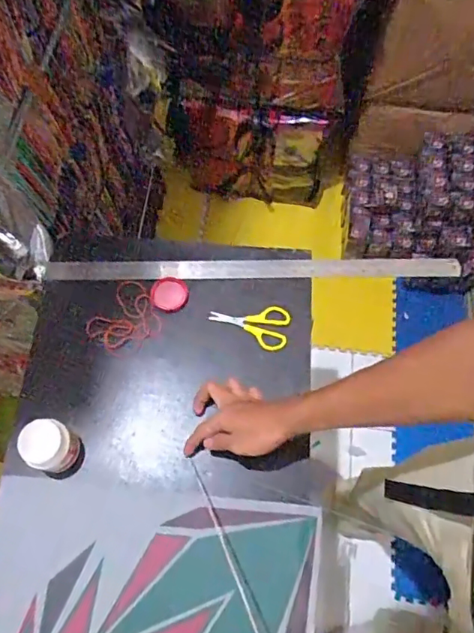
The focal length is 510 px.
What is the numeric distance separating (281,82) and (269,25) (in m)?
0.187

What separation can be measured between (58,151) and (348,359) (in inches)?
38.67

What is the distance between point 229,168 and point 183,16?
0.466 metres

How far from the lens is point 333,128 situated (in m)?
1.395

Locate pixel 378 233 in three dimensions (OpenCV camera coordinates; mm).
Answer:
(407, -241, 1475)

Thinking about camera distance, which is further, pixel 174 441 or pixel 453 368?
pixel 174 441

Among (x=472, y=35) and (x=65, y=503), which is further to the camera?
(x=472, y=35)

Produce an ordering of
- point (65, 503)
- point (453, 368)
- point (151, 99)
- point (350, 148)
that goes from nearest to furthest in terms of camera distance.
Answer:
point (453, 368), point (65, 503), point (151, 99), point (350, 148)

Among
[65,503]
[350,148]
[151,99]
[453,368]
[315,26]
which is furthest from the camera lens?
[350,148]

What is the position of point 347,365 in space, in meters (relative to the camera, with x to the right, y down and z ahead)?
(0.315, 0.138, 1.472)

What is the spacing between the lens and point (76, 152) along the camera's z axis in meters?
0.893

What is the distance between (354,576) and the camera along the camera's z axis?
1291mm

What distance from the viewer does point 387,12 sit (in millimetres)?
1085

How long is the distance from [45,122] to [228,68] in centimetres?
59.6

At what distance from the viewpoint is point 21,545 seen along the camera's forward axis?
0.626m

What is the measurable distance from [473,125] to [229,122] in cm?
67.8

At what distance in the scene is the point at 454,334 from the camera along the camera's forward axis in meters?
0.437

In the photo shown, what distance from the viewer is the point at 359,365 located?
58.06 inches

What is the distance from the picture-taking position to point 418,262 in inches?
30.35

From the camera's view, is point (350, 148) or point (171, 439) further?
point (350, 148)

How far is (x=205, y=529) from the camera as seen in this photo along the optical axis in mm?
643

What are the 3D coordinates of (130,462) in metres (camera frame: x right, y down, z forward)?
(-0.140, 0.191, 0.673)

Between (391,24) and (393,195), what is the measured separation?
45.8 cm
